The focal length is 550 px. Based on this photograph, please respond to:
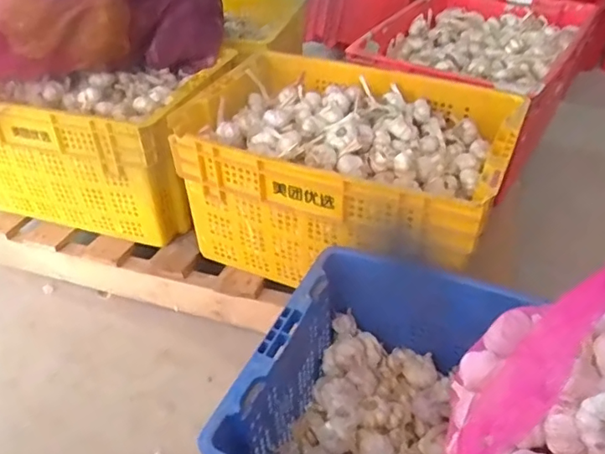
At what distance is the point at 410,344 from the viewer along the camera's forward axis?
91.3 centimetres

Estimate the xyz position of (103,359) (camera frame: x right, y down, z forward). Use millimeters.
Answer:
(-384, 256, 1068)

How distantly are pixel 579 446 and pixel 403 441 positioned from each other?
404 millimetres

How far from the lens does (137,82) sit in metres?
1.13

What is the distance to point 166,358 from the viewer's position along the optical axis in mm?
1073

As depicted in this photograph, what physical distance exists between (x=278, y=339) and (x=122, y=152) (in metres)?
0.49

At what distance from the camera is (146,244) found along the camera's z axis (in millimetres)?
1170

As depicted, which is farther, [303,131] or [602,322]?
[303,131]

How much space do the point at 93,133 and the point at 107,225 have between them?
24.2 cm

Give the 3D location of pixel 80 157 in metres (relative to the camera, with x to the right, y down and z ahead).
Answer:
(-0.426, -0.133, 1.065)

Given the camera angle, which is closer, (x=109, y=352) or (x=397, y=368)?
(x=397, y=368)

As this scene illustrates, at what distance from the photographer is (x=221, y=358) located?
1.08 m

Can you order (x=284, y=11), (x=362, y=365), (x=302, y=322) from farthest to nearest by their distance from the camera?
(x=284, y=11), (x=362, y=365), (x=302, y=322)

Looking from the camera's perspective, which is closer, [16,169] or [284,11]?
[16,169]

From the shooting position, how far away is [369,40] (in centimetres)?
117.2

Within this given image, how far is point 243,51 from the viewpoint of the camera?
3.982ft

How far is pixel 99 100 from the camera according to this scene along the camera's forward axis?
1.10 m

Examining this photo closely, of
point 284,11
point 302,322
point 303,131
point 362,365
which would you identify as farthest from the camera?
point 284,11

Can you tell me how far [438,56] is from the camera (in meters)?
1.18

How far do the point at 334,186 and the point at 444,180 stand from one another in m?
0.18

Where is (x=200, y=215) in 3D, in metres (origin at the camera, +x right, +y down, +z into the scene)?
(-0.196, -0.022, 1.064)

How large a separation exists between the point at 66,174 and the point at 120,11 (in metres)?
0.34

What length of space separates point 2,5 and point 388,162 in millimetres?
675
